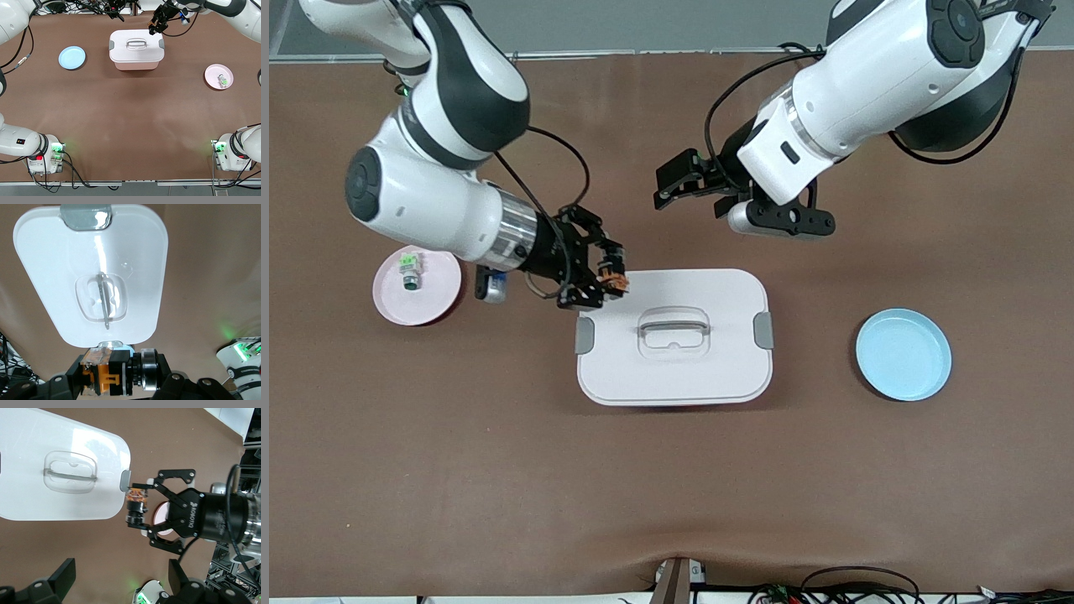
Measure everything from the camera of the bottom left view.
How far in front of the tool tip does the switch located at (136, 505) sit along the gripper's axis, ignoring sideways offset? 3.3 inches.
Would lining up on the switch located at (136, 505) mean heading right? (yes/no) Yes.
